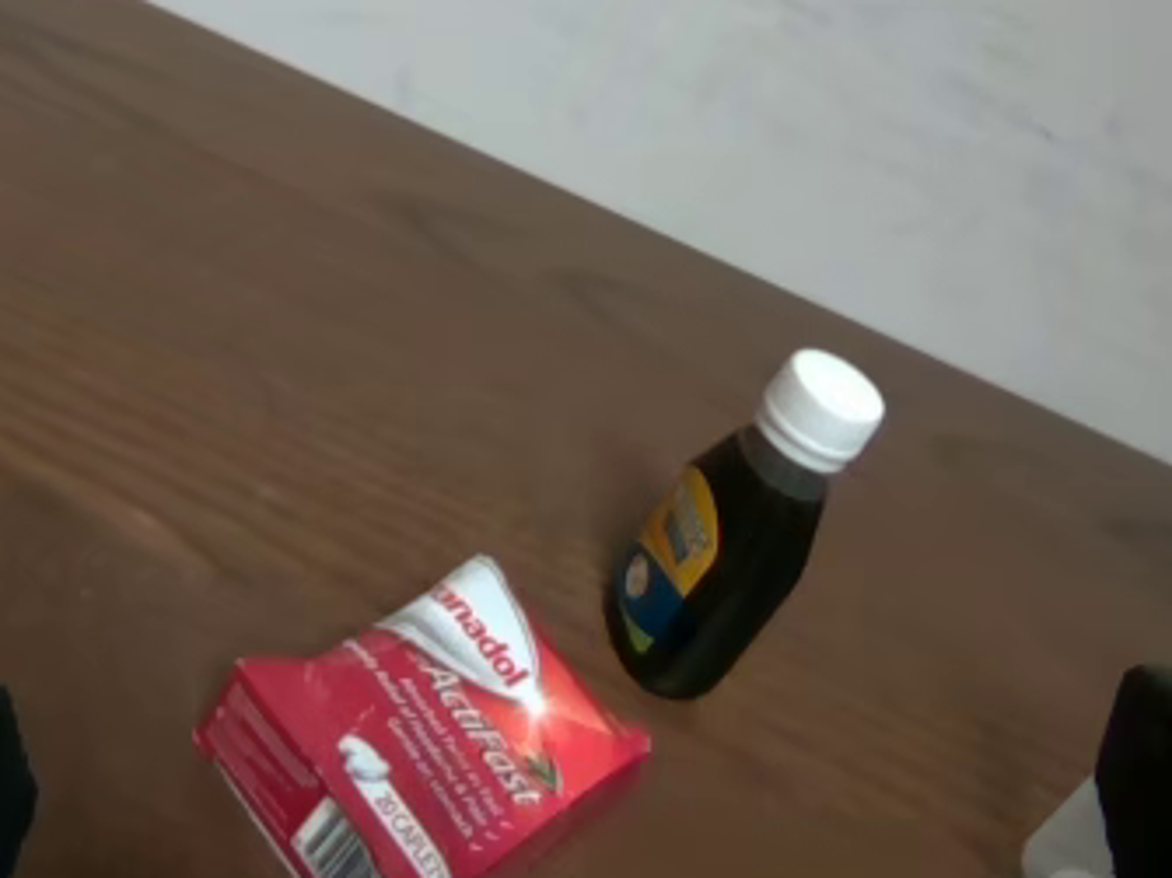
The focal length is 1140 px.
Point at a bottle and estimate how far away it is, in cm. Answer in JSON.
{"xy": [711, 568], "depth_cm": 32.4}
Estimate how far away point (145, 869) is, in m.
0.243
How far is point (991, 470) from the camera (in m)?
0.566
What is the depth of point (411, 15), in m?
0.580
